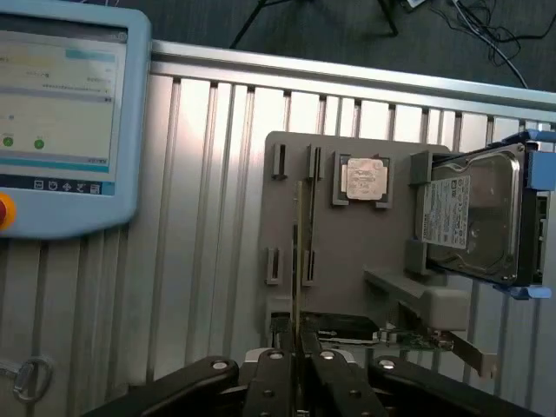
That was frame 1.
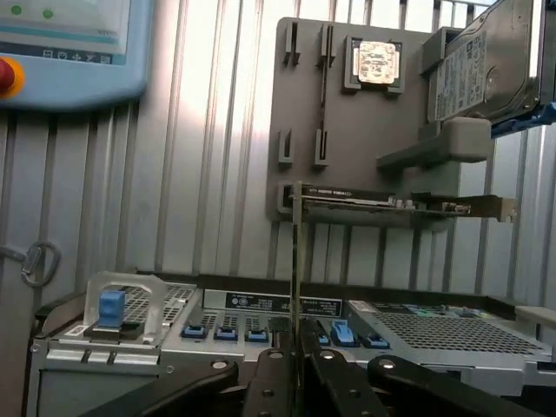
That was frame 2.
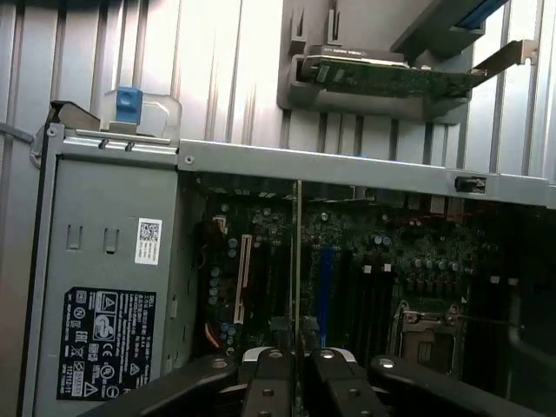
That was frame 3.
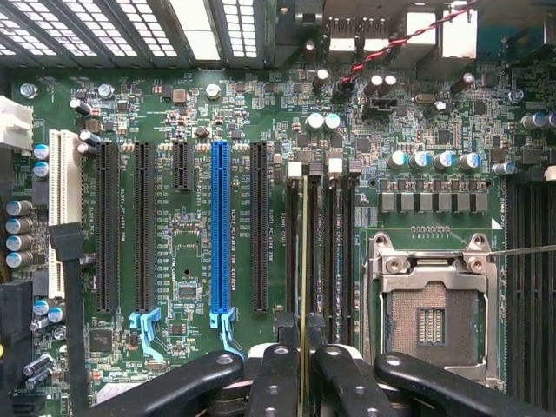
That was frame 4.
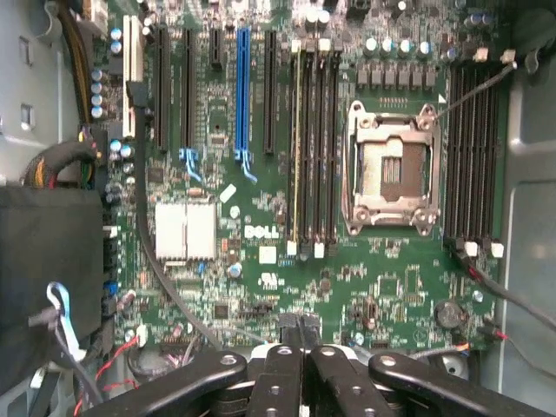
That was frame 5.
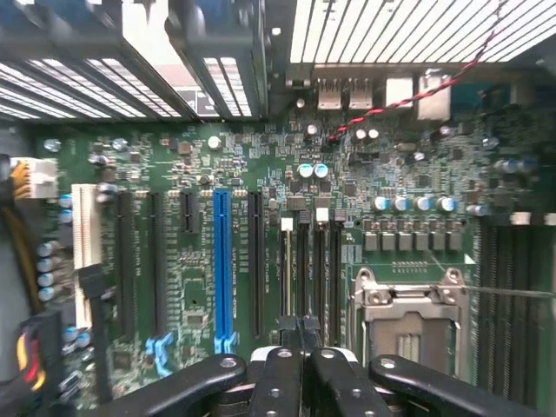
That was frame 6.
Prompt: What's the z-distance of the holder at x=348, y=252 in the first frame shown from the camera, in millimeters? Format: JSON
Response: {"result_mm": 371}

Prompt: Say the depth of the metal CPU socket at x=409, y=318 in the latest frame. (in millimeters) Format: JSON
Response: {"result_mm": 214}

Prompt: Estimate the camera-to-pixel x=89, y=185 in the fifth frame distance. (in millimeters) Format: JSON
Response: {"result_mm": 241}

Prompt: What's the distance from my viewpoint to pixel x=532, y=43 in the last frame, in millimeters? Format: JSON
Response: {"result_mm": 154}

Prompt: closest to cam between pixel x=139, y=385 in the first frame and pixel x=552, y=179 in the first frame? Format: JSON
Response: {"result": "pixel x=552, y=179 in the first frame"}

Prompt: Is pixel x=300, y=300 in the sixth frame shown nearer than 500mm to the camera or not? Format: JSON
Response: {"result": true}

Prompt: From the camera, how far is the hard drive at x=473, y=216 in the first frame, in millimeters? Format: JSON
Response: {"result_mm": 275}

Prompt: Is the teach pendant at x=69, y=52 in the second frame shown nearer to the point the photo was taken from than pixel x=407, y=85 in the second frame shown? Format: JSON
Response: {"result": true}

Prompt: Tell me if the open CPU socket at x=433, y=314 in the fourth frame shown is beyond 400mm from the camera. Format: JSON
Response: {"result": false}

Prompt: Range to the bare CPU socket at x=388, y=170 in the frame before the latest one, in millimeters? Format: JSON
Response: {"result_mm": 266}

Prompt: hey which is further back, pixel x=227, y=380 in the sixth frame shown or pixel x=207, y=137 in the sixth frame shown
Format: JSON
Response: {"result": "pixel x=207, y=137 in the sixth frame shown"}

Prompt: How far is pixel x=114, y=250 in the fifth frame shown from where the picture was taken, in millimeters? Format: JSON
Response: {"result_mm": 265}

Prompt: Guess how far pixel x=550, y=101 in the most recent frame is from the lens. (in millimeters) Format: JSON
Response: {"result_mm": 211}

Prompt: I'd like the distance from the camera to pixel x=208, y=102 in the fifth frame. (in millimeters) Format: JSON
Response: {"result_mm": 264}

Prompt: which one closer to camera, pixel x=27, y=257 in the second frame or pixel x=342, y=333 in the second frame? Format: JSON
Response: {"result": "pixel x=342, y=333 in the second frame"}

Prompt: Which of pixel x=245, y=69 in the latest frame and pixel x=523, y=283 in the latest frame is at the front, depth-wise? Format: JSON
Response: {"result": "pixel x=245, y=69 in the latest frame"}

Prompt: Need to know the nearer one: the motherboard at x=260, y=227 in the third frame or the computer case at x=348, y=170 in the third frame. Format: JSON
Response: {"result": "computer case"}

